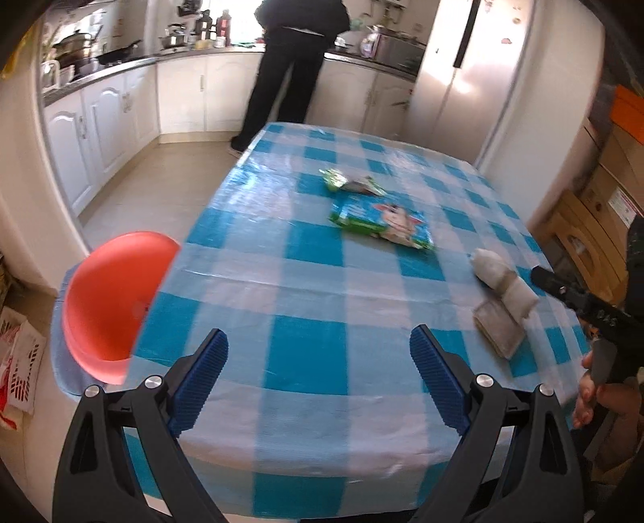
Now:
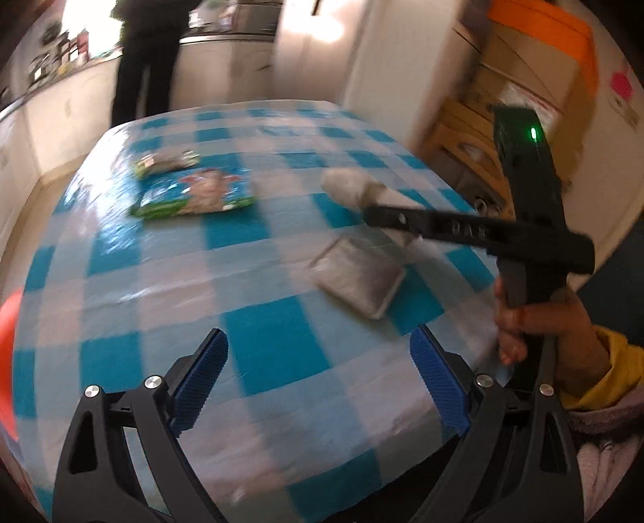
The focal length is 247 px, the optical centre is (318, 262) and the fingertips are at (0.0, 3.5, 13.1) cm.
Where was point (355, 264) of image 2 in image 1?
[499, 318]
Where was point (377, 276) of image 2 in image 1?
[510, 331]
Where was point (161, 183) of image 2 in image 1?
[357, 201]
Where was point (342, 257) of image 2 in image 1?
[492, 310]
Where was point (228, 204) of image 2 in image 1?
[417, 243]
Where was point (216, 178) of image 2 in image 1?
[404, 216]
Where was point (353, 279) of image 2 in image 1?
[498, 328]
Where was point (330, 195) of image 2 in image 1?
[476, 271]
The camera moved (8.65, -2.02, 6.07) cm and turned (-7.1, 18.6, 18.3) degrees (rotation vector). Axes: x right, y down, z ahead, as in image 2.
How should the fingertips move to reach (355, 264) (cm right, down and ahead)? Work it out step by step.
In image 1: (499, 318)
Lens distortion: too large to triangulate
Estimated depth ≈ 18.8 cm
Right of the camera = (x − centre x) × depth ÷ focal length = (355 − 318) × 18.8 ÷ 247 = 2.8 cm
Down from the camera = (y − centre y) × depth ÷ focal length = (264 − 262) × 18.8 ÷ 247 = 0.2 cm
From the fingertips = (right, down, depth) − fingertips = (2.8, 0.2, 18.8) − (0.0, 3.5, 13.1) = (2.8, -3.3, 5.7) cm
Between the fingers? no
